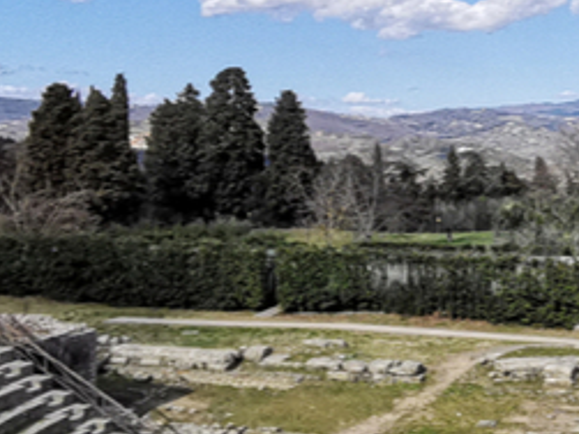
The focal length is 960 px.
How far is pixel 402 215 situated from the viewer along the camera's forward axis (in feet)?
219

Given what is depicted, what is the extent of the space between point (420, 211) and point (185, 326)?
36127 millimetres

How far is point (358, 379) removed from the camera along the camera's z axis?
25619mm

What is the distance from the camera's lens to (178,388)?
2596cm

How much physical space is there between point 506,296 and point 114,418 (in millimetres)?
15817

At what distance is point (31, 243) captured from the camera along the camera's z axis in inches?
1555

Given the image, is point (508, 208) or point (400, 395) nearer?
point (400, 395)

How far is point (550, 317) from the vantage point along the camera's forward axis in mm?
31148

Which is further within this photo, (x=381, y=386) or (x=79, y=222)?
(x=79, y=222)

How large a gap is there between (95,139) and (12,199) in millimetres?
7994

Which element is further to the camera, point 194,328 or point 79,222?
point 79,222

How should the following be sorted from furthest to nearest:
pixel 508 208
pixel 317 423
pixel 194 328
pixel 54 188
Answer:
1. pixel 54 188
2. pixel 508 208
3. pixel 194 328
4. pixel 317 423

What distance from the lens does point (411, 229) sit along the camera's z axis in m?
67.1

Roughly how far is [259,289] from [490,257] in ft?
28.4

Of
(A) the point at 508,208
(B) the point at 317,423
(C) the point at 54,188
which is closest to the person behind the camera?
(B) the point at 317,423

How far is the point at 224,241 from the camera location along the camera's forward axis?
138ft

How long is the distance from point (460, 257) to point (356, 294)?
13.3 ft

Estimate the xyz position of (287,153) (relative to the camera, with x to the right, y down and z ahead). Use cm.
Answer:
(10, -371, 5978)

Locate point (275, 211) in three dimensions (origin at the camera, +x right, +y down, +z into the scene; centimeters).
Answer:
(-60, -29, 5931)

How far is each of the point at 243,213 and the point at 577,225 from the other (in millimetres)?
25766

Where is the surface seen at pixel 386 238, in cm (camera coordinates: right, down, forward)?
(532, 117, 5363)

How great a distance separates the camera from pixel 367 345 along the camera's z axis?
1164 inches

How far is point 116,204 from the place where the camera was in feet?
189
